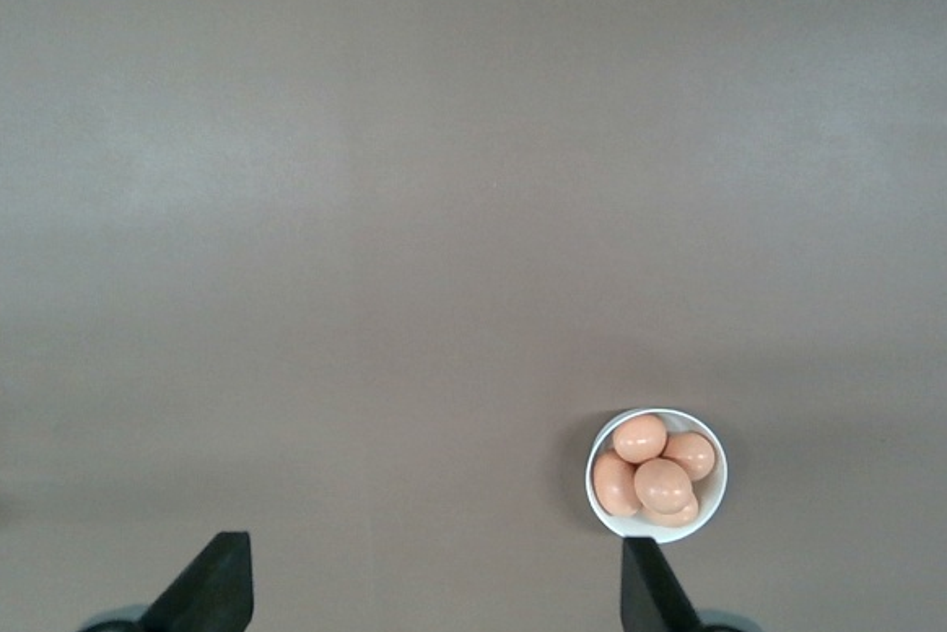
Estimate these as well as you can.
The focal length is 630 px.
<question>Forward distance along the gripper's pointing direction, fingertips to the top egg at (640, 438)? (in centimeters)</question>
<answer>~34.5 centimeters</answer>
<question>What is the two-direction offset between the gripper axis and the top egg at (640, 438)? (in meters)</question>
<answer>Right by 0.142 meters and down by 0.078 meters</answer>
